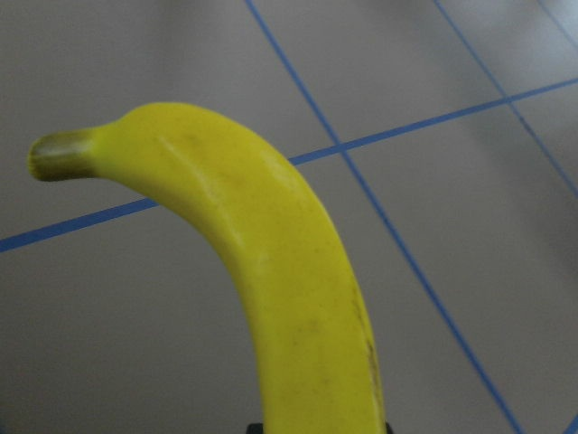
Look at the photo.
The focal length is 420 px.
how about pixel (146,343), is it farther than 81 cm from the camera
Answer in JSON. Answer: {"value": false}
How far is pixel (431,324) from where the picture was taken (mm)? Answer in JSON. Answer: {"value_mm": 478}
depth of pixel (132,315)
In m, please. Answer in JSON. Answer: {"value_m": 0.337}
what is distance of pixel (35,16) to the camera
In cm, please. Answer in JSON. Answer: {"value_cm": 40.1}
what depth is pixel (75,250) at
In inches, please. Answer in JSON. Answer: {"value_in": 13.2}
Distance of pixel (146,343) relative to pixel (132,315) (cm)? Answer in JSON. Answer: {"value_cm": 2.5}
